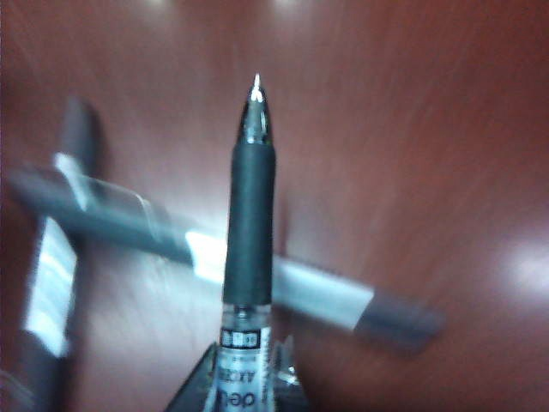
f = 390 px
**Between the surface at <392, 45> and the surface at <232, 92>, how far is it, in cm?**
7.1 cm.

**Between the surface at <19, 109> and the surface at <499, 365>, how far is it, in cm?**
21.0 cm.

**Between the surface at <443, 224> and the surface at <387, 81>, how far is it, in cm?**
6.3 cm.

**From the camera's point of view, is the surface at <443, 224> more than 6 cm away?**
Yes.

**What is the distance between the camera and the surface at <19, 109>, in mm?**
165 mm.

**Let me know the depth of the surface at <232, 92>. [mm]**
164 mm.

